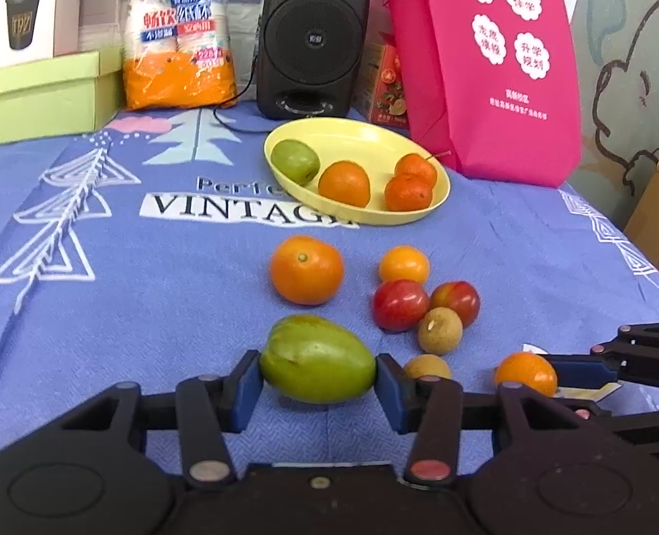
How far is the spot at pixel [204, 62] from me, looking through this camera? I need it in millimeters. 401
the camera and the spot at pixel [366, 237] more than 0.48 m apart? No
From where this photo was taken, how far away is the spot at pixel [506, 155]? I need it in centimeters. 42.4
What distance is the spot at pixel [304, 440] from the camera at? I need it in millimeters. 152
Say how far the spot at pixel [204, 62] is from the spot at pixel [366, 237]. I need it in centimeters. 31.5
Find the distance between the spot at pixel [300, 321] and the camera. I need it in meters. 0.148
